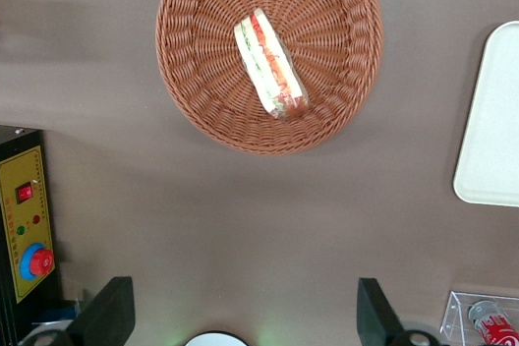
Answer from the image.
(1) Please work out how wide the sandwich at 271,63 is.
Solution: 5.3 centimeters
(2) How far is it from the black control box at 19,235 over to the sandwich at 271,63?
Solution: 45.3 centimeters
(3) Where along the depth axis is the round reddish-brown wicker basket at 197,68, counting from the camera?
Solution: 54.5 centimeters
